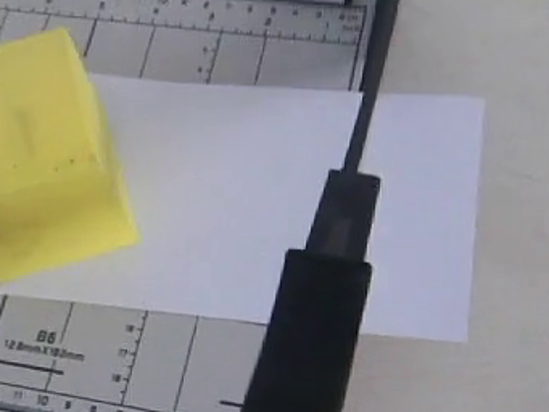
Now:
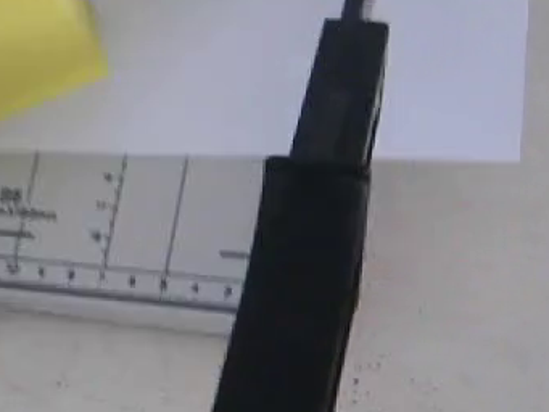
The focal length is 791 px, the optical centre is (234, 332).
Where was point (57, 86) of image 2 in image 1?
[96, 252]
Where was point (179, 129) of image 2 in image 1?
[194, 297]
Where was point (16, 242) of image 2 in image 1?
[48, 377]
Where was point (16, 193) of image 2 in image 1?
[51, 336]
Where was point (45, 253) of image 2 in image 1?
[72, 389]
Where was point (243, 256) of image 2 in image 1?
[240, 406]
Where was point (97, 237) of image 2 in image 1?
[117, 378]
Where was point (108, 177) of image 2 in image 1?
[130, 328]
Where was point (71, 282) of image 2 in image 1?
out of view
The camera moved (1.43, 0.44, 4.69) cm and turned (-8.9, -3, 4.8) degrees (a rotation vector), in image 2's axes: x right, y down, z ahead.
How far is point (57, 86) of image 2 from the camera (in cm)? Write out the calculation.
Same point in image 1: (96, 252)
Lens distortion: small
Corrected for the turn = (96, 252) rotated by (8.9, 3, -4.8) degrees = (124, 137)
Parallax in x = 124 - 57 = 67 px
Pixels from centre = 124 - 234 = -110 px
Depth = (focal length * move right - pixels from centre * move ahead) / parallax = (791 * 1.43 - (-110) * 4.69) / 67 = (1131.13 - (-515.9)) / 67 = 1647.03 / 67 = 24.6 cm
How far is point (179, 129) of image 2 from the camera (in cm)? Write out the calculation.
Same point in image 1: (194, 297)
Lens distortion: small
Corrected for the turn = (194, 297) rotated by (8.9, 3, -4.8) degrees = (227, 174)
Parallax in x = 227 - 179 = 48 px
Pixels from centre = 227 - 234 = -7 px
Depth = (focal length * move right - pixels from centre * move ahead) / parallax = (791 * 1.43 - (-7) * 4.69) / 48 = (1131.13 - (-32.83)) / 48 = 1163.96 / 48 = 24.2 cm
